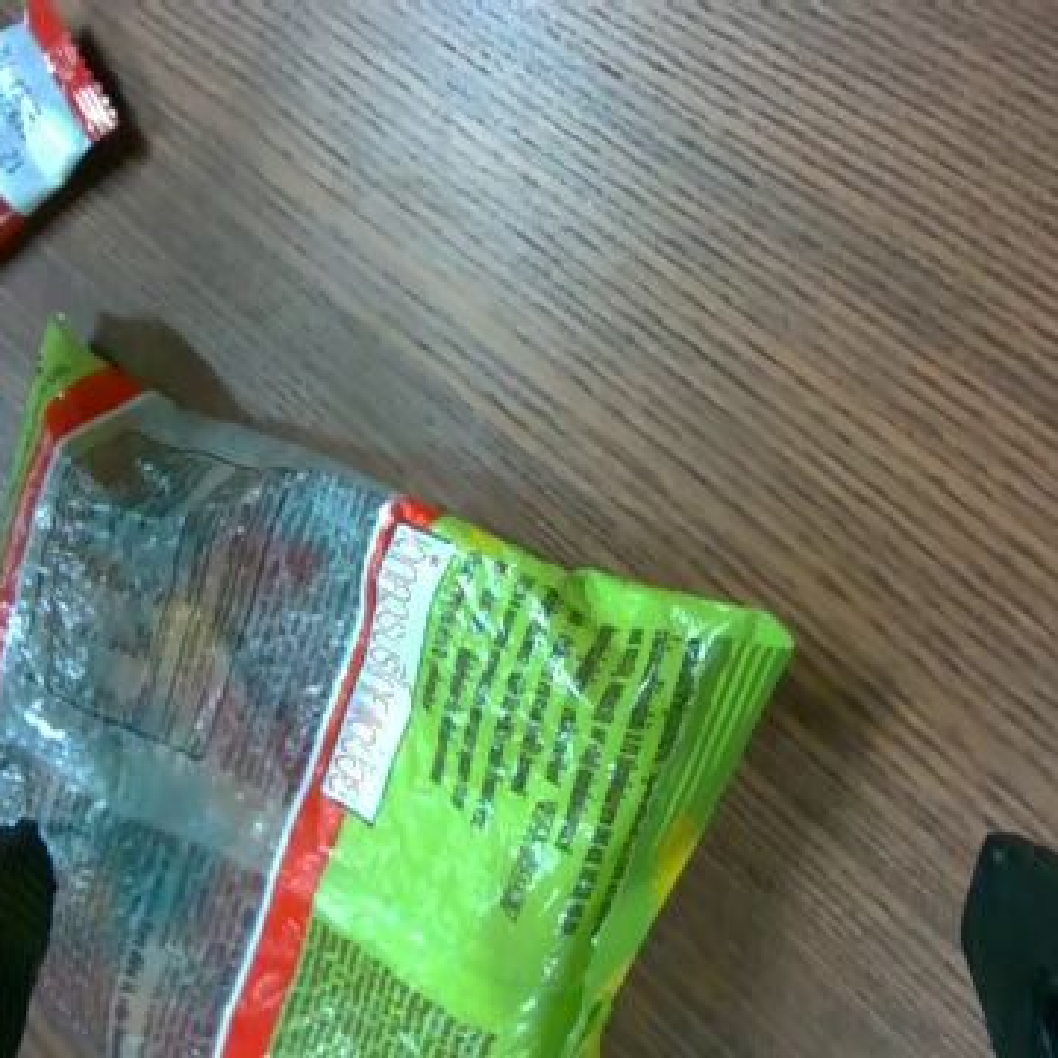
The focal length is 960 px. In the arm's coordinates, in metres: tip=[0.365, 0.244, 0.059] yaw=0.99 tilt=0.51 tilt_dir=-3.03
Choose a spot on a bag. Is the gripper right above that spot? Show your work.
Bag: at (371, 768)
Going straight down, the gripper lands at: (613, 758)
Offset right in the picture ≈ -0.044 m
Offset up in the picture ≈ -0.008 m
Picture right, in the arm's axes = (cos(yaw), sin(yaw)) = (cos(0.99), sin(0.99)) = (0.549, 0.836)
Picture up, in the arm's axes = (-sin(yaw), cos(yaw)) = (-0.836, 0.549)
Move = offset right × picture right + offset up × picture up = -0.044 × (0.549, 0.836) + (-0.008) × (-0.836, 0.549) = (-0.017, -0.041) m
Target = tip + move = (0.365, 0.244) + (-0.017, -0.041) = (0.348, 0.203) m
Length of the move = √((-0.017)² + (-0.041)²) = 0.044 m
Lined up (within 0.02 m)? 0.044 ≥ 0.02, so no
